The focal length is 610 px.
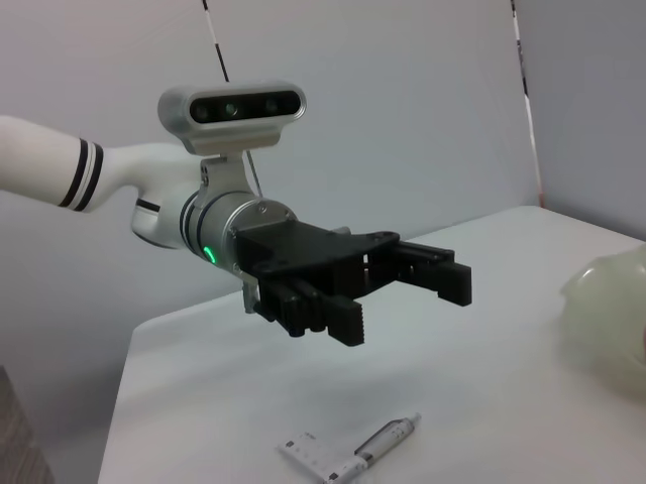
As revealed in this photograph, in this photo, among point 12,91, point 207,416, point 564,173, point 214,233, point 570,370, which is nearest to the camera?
point 214,233

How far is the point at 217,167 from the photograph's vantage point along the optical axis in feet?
1.372

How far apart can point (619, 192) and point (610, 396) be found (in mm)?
365

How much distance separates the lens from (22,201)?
2.534 feet

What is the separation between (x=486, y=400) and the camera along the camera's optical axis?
0.475 meters

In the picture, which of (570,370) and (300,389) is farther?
(300,389)

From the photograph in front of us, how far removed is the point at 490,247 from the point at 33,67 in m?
0.604

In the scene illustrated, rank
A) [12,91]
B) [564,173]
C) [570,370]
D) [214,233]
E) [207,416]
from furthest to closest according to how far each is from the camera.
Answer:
1. [564,173]
2. [12,91]
3. [207,416]
4. [570,370]
5. [214,233]

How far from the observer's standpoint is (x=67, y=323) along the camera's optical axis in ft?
2.718

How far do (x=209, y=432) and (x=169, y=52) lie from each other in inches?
18.95

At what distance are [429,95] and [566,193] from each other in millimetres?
233

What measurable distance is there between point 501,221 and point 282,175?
12.60 inches

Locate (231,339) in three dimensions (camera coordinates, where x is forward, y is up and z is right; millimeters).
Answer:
(700, -110, -112)

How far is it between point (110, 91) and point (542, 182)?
2.011 ft

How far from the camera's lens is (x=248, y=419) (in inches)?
20.81

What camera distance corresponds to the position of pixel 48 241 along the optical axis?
794 millimetres

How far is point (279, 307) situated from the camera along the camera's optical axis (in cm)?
29.2

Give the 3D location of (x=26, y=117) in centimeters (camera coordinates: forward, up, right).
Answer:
(74.8, 15.3, -36.7)

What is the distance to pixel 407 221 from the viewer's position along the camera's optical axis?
2.945 feet

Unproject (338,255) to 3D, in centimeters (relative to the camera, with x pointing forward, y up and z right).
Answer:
(32.1, -0.6, 0.5)

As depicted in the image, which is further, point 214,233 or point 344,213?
point 344,213

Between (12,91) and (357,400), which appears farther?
(12,91)

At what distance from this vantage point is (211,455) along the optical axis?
493mm
